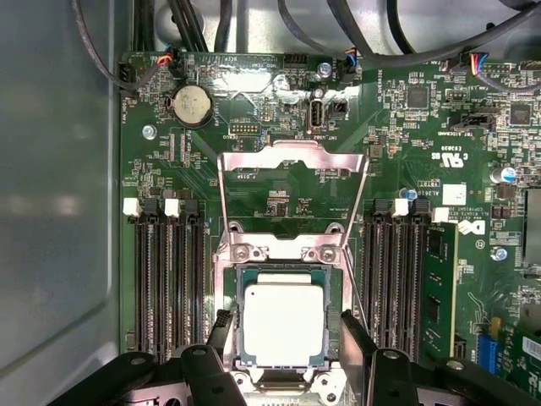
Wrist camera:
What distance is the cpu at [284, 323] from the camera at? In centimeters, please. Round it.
18 centimeters, roughly.

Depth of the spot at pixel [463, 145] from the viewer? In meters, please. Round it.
The spot at pixel [463, 145] sits about 0.19 meters away.

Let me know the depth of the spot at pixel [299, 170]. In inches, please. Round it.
About 7 inches.

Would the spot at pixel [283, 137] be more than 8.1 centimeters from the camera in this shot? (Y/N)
Y

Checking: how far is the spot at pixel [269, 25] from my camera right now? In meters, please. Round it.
Maybe 0.20 meters.

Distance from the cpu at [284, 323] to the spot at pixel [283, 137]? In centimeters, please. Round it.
Around 10 centimeters.

